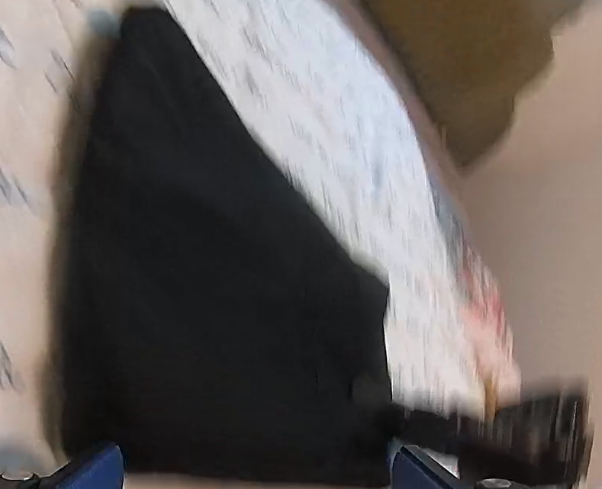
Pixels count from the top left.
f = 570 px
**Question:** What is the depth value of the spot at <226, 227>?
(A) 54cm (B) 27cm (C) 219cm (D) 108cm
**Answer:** B

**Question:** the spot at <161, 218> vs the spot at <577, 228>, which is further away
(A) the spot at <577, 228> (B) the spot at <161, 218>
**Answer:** A

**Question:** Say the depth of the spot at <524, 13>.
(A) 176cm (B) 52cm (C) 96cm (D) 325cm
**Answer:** A

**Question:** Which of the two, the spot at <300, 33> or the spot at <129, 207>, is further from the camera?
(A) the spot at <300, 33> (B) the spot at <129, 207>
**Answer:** A

